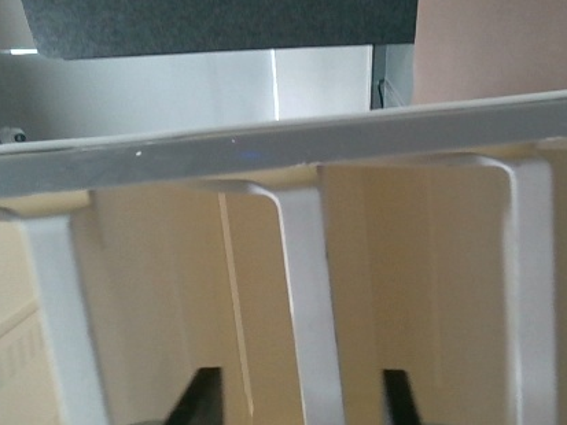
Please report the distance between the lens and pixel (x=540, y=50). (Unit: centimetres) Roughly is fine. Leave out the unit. 31
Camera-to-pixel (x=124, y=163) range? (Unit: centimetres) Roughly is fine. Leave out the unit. 14
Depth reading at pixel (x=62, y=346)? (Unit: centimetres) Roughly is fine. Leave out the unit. 15
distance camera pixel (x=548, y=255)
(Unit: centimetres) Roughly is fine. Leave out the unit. 15
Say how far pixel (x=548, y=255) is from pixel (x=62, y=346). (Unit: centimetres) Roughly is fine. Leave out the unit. 14
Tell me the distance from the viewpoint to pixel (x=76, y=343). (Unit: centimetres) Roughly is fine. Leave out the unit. 15
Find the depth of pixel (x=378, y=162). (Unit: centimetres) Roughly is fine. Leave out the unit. 15
